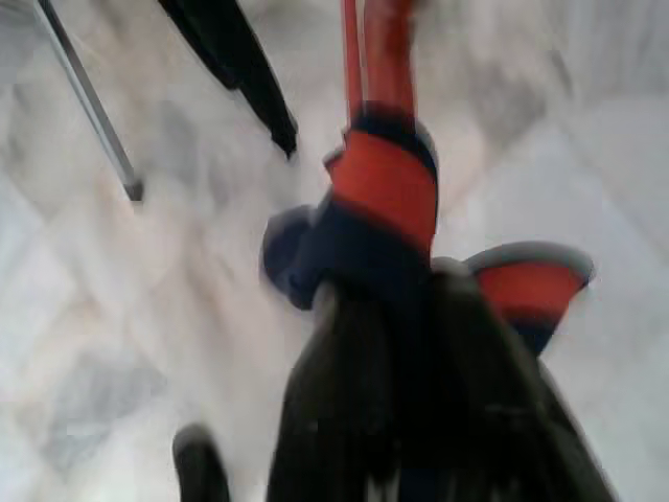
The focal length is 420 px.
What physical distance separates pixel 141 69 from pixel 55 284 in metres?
0.45

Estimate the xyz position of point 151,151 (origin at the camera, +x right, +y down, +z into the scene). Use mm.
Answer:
(-348, -180, 795)

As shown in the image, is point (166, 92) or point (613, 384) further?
point (166, 92)

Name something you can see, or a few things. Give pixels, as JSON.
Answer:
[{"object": "red hanger", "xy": [382, 157]}]

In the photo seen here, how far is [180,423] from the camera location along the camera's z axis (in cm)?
67.7

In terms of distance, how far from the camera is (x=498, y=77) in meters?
0.69

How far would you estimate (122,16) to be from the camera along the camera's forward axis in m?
0.87

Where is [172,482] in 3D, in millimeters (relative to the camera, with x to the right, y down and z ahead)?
(-256, 374, 661)

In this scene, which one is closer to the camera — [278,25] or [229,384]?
[229,384]

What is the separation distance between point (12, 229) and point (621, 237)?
1.09 m

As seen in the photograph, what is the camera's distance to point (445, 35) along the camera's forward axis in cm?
72.2

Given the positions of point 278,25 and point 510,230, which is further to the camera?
point 278,25

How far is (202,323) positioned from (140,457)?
0.23 metres

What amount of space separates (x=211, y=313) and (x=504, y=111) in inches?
23.01

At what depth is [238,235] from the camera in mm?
720

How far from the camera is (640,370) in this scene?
575mm

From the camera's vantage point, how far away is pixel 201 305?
27.89 inches

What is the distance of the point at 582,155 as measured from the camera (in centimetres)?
64.6
